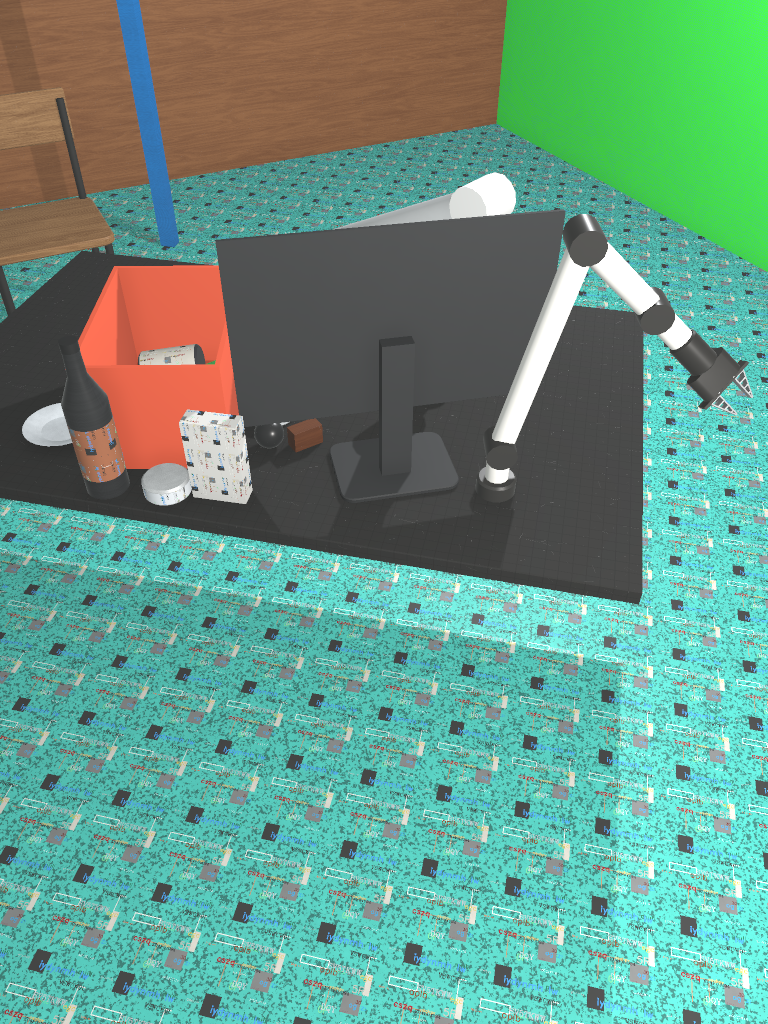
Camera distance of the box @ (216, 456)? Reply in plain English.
From where the picture was taken, the box @ (216, 456) is about 144 cm away.

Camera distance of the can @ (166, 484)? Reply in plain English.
From where the picture was taken, the can @ (166, 484) is about 149 cm away.

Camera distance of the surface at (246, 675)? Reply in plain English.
From where the picture was taken, the surface at (246, 675) is about 215 cm away.

